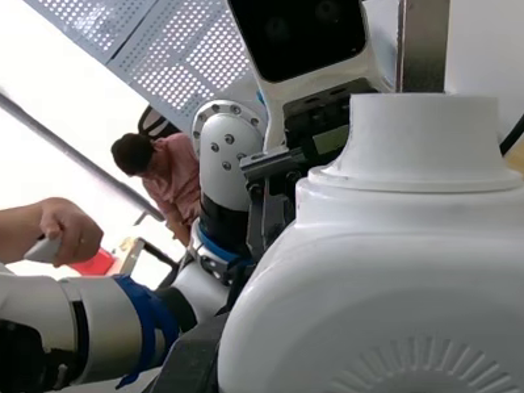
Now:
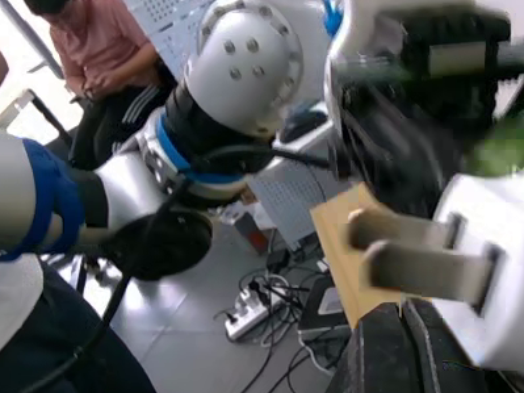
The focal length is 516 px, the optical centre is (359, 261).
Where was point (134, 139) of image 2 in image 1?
[187, 252]
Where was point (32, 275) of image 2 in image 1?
out of view
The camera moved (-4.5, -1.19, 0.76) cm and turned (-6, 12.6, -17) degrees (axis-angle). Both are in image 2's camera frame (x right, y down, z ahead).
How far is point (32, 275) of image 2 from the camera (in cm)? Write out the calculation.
Match in image 1: out of view, so can't triangulate
Estimated depth ≈ 80.5 cm
